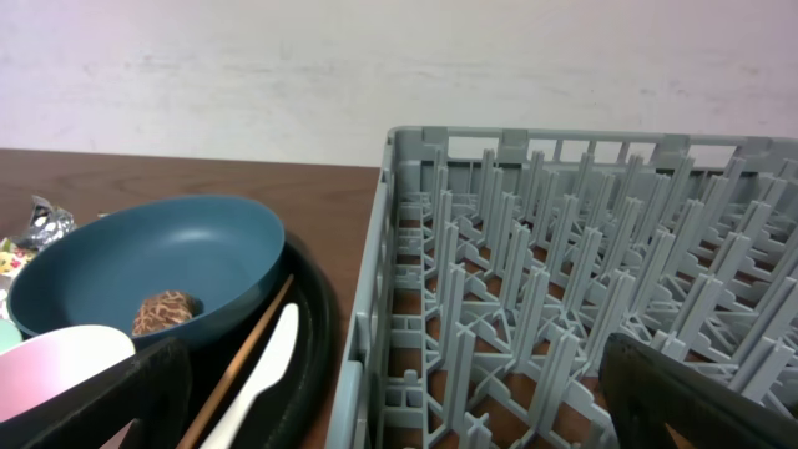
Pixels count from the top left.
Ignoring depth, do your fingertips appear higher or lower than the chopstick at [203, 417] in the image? higher
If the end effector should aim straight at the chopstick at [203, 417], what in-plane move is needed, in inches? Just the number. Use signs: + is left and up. [4.8, -5.8]
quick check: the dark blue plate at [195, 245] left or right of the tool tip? left
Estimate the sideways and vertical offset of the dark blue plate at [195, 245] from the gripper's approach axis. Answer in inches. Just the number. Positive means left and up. [8.1, -4.7]
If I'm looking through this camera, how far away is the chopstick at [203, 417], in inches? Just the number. 10.1
